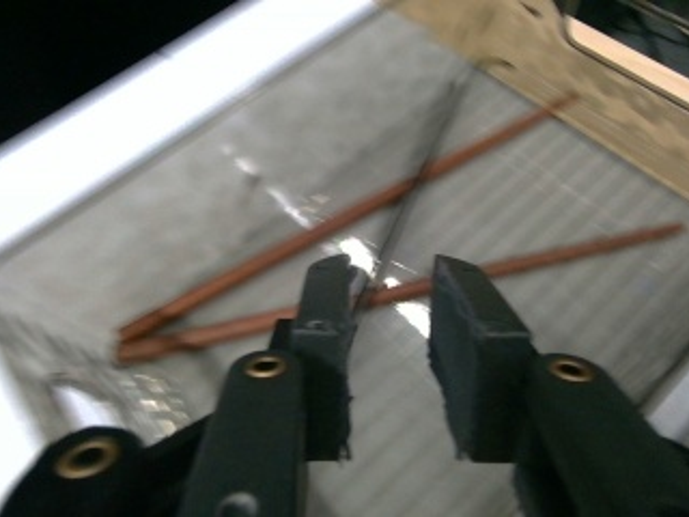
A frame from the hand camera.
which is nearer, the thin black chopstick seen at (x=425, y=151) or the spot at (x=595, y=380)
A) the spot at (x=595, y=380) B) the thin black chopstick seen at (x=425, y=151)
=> A
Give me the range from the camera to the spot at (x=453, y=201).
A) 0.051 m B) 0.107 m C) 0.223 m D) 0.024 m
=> C
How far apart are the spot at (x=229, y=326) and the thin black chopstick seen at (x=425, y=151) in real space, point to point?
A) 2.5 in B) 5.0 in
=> B
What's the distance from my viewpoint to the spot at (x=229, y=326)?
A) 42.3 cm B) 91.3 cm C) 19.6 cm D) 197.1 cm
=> C
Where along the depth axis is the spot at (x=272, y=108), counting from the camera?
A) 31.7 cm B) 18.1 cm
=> B
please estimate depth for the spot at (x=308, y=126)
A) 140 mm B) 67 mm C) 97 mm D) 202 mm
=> D
